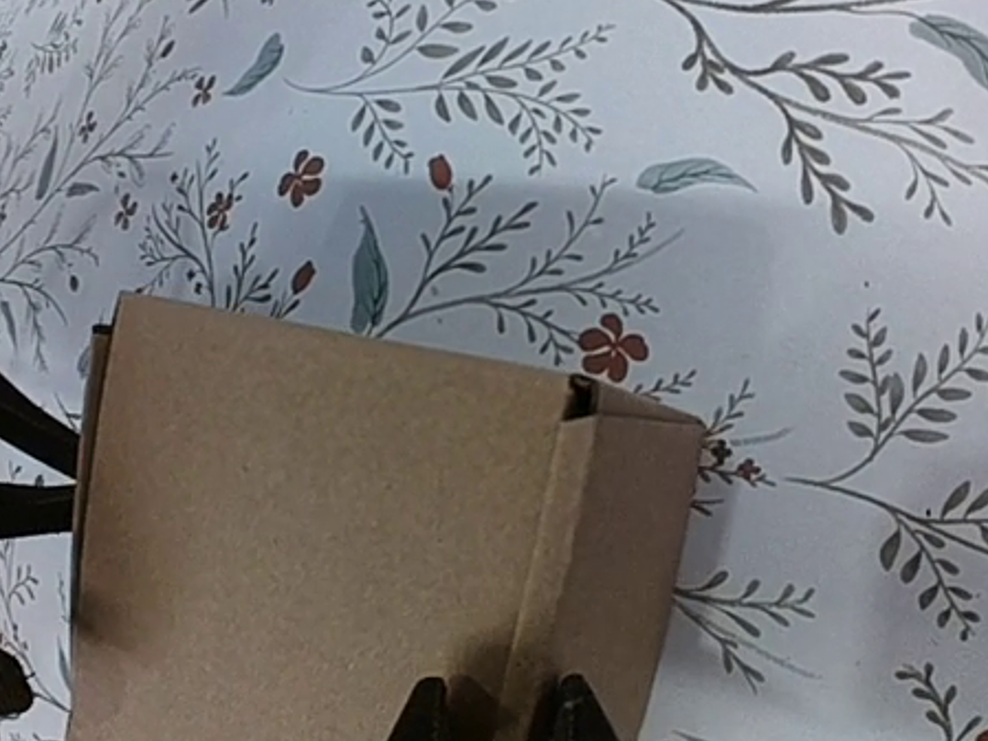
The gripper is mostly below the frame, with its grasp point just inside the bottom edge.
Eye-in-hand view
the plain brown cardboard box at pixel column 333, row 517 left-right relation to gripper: left
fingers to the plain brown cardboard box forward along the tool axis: 2.2 cm
